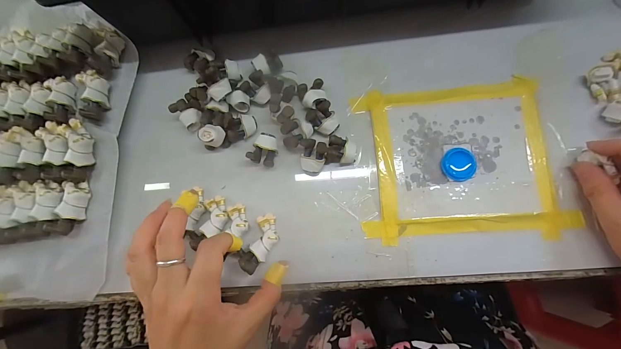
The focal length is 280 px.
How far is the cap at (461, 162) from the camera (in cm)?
25.0
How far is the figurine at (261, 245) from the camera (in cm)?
24.2
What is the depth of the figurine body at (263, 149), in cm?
26.1
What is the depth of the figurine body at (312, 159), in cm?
26.0
